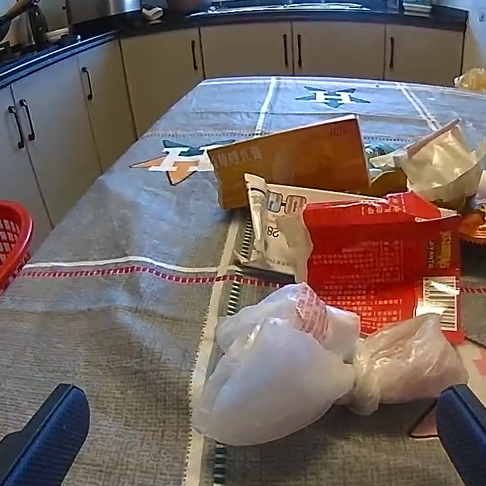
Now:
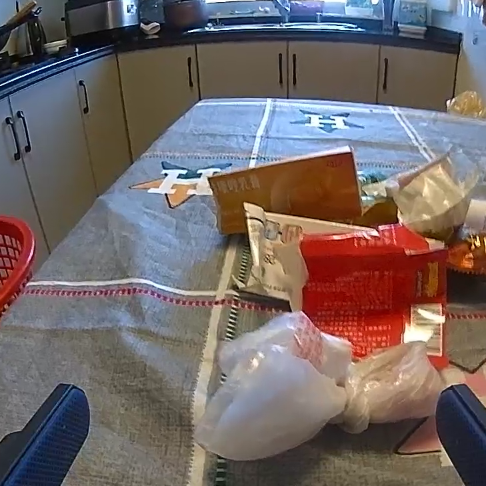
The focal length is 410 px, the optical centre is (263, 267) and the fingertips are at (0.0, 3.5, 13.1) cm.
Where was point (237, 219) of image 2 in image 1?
[239, 193]
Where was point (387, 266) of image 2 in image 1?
[397, 236]
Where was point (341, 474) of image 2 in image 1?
[350, 460]
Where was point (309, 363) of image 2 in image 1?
[312, 337]
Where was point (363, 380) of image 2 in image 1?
[372, 357]
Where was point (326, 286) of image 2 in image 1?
[332, 258]
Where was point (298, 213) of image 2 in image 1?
[302, 183]
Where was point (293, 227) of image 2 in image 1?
[296, 198]
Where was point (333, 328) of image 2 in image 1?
[341, 302]
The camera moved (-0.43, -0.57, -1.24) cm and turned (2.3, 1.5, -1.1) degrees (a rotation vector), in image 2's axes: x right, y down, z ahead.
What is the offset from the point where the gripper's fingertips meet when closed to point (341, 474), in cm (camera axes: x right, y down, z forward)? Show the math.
In image 1: (350, 460)
Lens distortion: too large to triangulate
Estimated depth: about 14.7 cm
Right of the camera: about 3.1 cm
Down from the camera: about 8.3 cm
Offset = (right, down, depth) - fingertips = (3.1, 8.3, 14.7) - (0.0, 3.5, 13.1) = (3.1, 4.8, 1.6) cm
Would closing now pinch that exact spot? no
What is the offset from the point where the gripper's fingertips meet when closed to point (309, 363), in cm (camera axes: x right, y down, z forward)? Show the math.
In image 1: (312, 337)
Lens distortion: small
Corrected for the turn = (312, 337) rotated by (-2.3, -1.5, 1.1) degrees = (300, 355)
Parallax in x = 300 - 309 = -9 px, too small to triangulate
Estimated depth: about 14.2 cm
Right of the camera = (x - centre x) * depth / focal length = (309 - 263) * 14.2 / 410 = 1.6 cm
Down from the camera = (y - centre y) * depth / focal length = (363 - 267) * 14.2 / 410 = 3.3 cm
Offset = (right, down, depth) - fingertips = (1.6, 3.3, 14.2) - (0.0, 3.5, 13.1) = (1.6, -0.2, 1.1) cm
Would closing now pinch that exact spot? maybe
